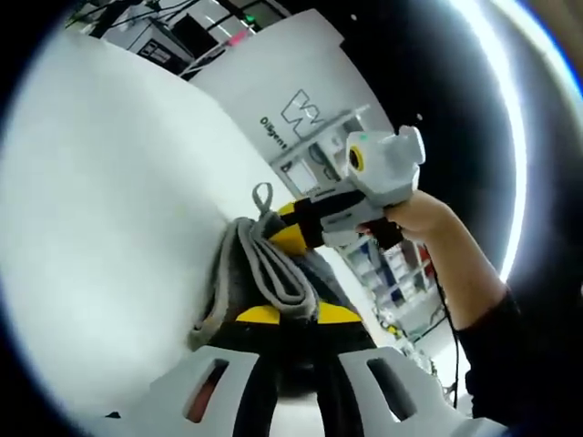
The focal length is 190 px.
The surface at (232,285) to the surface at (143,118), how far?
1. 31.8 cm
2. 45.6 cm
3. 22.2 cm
3. 22.2 cm

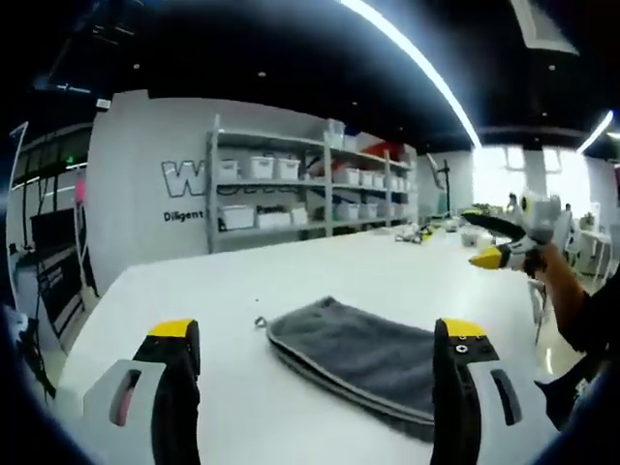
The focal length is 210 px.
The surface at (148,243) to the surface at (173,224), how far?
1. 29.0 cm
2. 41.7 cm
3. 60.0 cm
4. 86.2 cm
2. 41.7 cm

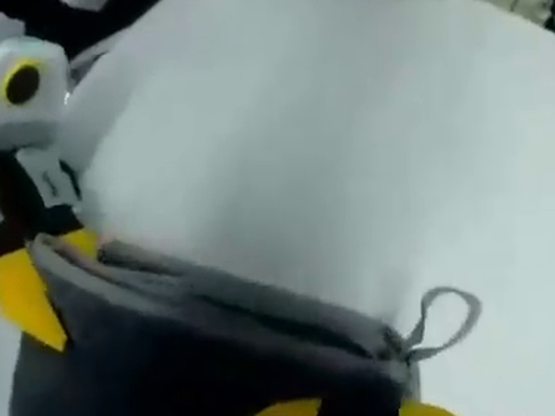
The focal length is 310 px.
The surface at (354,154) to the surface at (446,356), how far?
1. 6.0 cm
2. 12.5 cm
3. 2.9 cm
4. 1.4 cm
2. 12.5 cm

